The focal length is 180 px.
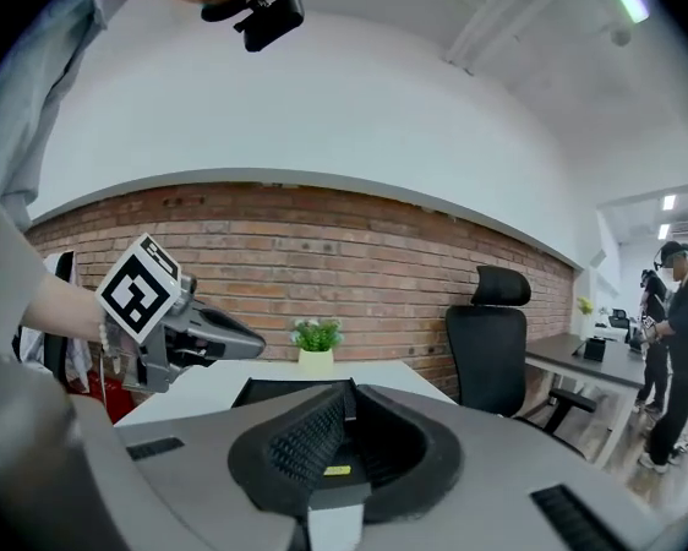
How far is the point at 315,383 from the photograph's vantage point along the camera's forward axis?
38.8 cm

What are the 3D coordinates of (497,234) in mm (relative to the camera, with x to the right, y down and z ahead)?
(928, -270, 931)

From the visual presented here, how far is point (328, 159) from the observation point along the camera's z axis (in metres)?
0.615

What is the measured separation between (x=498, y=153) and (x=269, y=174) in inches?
49.51

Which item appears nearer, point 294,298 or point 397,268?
point 294,298

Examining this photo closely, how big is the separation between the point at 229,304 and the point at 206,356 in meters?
0.562

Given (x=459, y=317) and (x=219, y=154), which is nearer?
(x=219, y=154)

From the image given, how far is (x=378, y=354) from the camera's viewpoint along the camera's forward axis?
0.740 metres

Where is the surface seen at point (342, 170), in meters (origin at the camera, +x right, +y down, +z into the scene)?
(-0.008, -0.371, 0.620)

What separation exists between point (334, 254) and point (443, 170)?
1.979 feet

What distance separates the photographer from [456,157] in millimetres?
732

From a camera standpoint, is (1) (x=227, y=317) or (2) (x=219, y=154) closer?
(1) (x=227, y=317)

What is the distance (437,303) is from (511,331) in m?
0.428

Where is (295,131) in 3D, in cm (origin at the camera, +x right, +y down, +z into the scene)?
(-18.1, -53.9, 60.2)

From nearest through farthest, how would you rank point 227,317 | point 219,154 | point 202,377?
point 227,317 → point 202,377 → point 219,154

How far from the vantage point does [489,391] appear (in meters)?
0.600

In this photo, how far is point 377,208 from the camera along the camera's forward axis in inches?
30.97

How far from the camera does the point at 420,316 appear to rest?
0.788 metres

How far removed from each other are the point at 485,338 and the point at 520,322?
11.35 inches

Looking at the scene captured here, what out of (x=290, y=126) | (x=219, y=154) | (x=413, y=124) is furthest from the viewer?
(x=413, y=124)

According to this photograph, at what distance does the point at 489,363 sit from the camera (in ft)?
2.122

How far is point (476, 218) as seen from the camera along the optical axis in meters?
0.792

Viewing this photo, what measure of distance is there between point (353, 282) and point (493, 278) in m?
0.610
